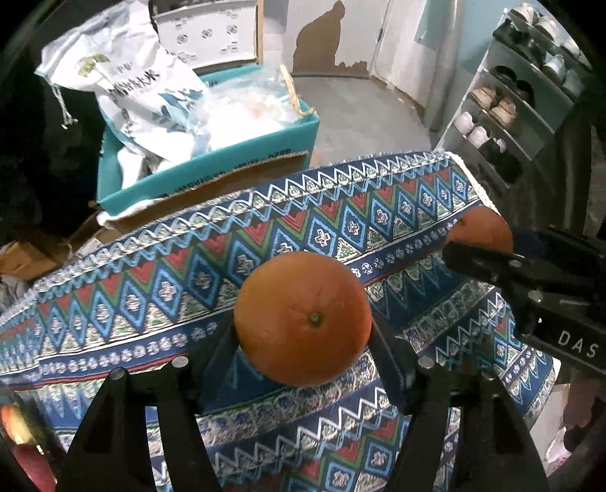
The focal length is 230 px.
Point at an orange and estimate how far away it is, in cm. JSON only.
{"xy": [302, 311], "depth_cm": 8.6}
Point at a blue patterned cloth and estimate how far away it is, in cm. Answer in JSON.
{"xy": [135, 304], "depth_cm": 15.9}
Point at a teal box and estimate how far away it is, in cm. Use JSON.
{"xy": [299, 137], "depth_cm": 32.2}
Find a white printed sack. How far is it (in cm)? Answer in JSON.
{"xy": [146, 91], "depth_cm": 22.4}
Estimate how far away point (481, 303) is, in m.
0.20
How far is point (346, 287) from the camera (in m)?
0.10
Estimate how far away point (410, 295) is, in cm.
20.5
